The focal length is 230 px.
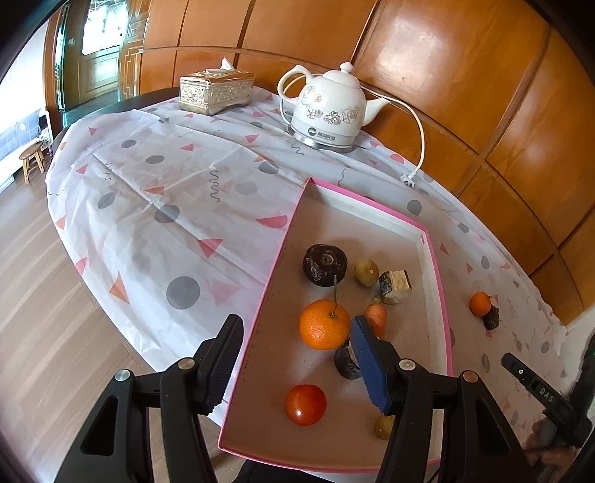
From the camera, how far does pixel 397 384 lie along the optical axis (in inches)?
2.65

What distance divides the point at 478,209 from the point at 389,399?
61.2 cm

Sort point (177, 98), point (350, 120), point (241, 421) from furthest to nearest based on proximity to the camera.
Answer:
point (177, 98), point (350, 120), point (241, 421)

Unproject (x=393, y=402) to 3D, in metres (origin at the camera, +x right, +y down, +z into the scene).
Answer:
(0.032, 0.047, 0.059)

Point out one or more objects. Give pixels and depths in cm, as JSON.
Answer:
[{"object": "pink tray", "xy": [431, 261], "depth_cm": 25.9}, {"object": "patterned tablecloth", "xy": [156, 193], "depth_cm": 23.7}]

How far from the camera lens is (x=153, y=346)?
162mm

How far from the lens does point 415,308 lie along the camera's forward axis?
0.233 metres

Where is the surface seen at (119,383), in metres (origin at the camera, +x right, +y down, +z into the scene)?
(-0.061, 0.043, 0.053)

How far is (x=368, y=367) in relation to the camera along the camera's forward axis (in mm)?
83

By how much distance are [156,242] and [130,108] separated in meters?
0.536

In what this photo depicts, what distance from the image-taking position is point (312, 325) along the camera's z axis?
162 mm

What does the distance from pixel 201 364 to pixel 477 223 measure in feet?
2.066

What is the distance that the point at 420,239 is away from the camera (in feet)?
0.984

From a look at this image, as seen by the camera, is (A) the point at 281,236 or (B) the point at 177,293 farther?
(A) the point at 281,236

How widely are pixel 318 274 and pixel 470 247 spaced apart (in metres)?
0.386

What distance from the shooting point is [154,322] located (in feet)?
0.549

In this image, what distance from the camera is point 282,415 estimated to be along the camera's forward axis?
0.454 ft

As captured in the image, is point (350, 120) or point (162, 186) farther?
point (350, 120)
